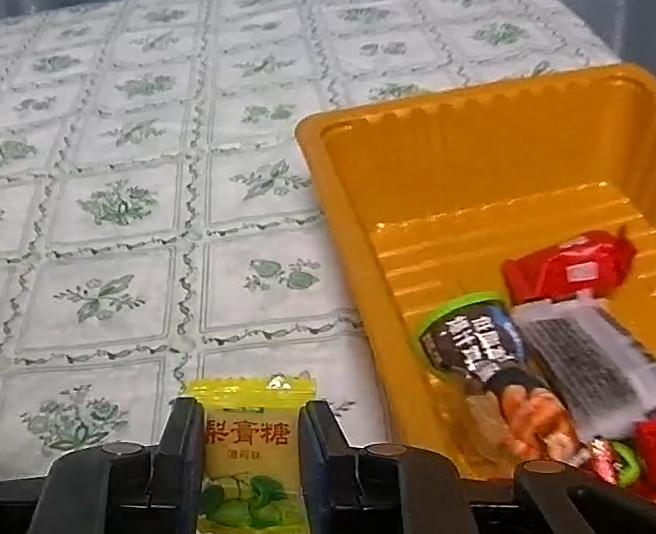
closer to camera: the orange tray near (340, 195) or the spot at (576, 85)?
The orange tray near (340, 195).

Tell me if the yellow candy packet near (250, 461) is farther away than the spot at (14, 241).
No.

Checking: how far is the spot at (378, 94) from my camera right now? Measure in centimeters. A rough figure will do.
53 cm.

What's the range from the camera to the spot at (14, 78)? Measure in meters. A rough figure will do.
0.64 m.

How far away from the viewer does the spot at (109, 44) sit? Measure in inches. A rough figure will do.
27 in.

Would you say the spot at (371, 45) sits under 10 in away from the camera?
No.

